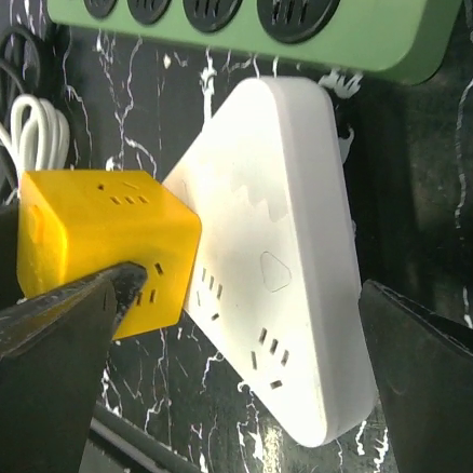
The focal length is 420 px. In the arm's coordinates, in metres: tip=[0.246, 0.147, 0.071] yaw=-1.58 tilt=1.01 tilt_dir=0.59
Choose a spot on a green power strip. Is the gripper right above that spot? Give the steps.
Green power strip: at (378, 23)
Going straight down, the gripper lands at: (258, 285)
Offset right in the picture ~ 0.038 m
Offset up in the picture ~ 0.088 m
Picture right, in the arm's axes = (cos(yaw), sin(yaw)) = (cos(-1.58), sin(-1.58)) = (-0.009, -1.000)
Picture up, in the arm's axes = (-sin(yaw), cos(yaw)) = (1.000, -0.009)
Move = offset right * picture right + offset up * picture up = 0.038 * (-0.009, -1.000) + 0.088 * (1.000, -0.009) = (0.088, -0.039) m
New position = tip + move = (0.246, 0.147) + (0.088, -0.039) = (0.334, 0.108) m
Distance to move = sqrt(0.088**2 + (-0.039)**2) = 0.096 m
Lined up (within 0.02 m)? 0.096 >= 0.02, so no
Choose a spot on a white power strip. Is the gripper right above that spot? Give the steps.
White power strip: at (274, 291)
Going straight down, the gripper lands at: (258, 285)
Offset right in the picture ~ 0.008 m
Offset up in the picture ~ -0.001 m
Picture right, in the arm's axes = (cos(yaw), sin(yaw)) = (cos(-1.58), sin(-1.58)) = (-0.009, -1.000)
Picture up, in the arm's axes = (-sin(yaw), cos(yaw)) = (1.000, -0.009)
Move = offset right * picture right + offset up * picture up = 0.008 * (-0.009, -1.000) + (-0.001) * (1.000, -0.009) = (-0.001, -0.008) m
New position = tip + move = (0.246, 0.147) + (-0.001, -0.008) = (0.245, 0.139) m
Distance to move = sqrt((-0.001)**2 + (-0.008)**2) = 0.008 m
Lined up (within 0.02 m)? 0.008 < 0.02, so yes
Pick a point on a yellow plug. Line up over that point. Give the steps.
Yellow plug: at (88, 220)
Going straight down, the gripper lands at: (258, 285)
Offset right in the picture ~ -0.046 m
Offset up in the picture ~ 0.025 m
Picture right, in the arm's axes = (cos(yaw), sin(yaw)) = (cos(-1.58), sin(-1.58)) = (-0.009, -1.000)
Picture up, in the arm's axes = (-sin(yaw), cos(yaw)) = (1.000, -0.009)
Move = offset right * picture right + offset up * picture up = -0.046 * (-0.009, -1.000) + 0.025 * (1.000, -0.009) = (0.025, 0.046) m
New position = tip + move = (0.246, 0.147) + (0.025, 0.046) = (0.271, 0.193) m
Distance to move = sqrt(0.025**2 + 0.046**2) = 0.052 m
Lined up before moving (within 0.02 m)? 0.052 >= 0.02, so no
